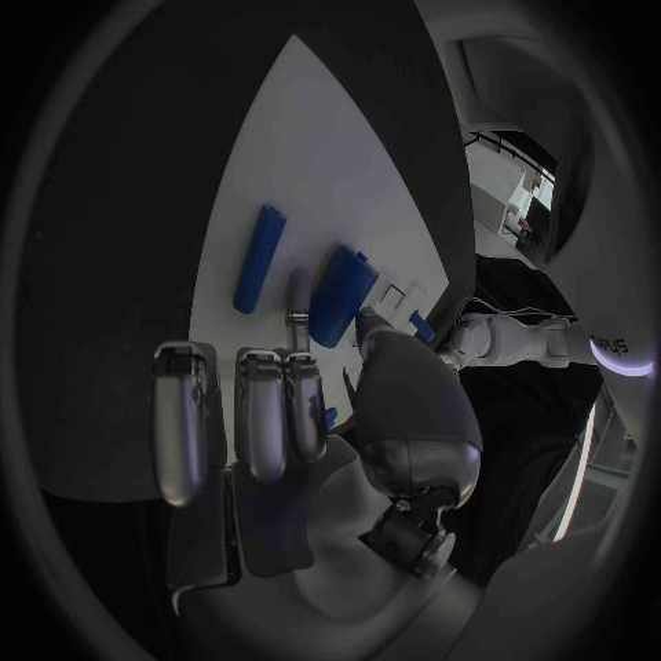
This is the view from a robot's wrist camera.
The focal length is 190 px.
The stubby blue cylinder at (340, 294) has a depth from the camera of 127 mm.
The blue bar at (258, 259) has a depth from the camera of 93 mm.
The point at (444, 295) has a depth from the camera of 343 mm.
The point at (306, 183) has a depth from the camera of 94 mm.
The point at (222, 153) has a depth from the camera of 63 mm.
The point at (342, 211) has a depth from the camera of 117 mm.
